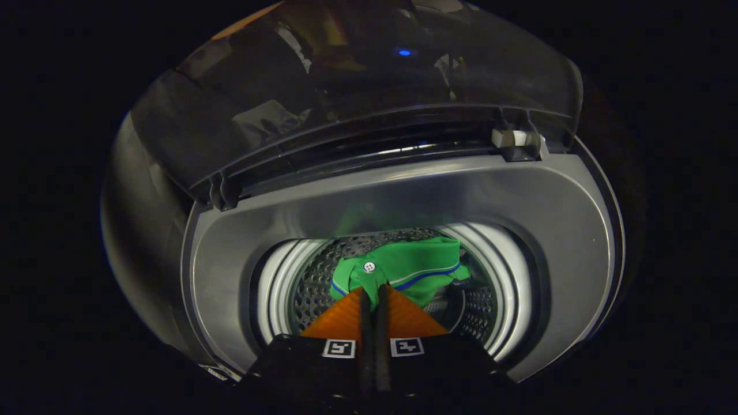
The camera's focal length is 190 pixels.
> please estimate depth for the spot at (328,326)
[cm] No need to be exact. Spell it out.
nine centimetres
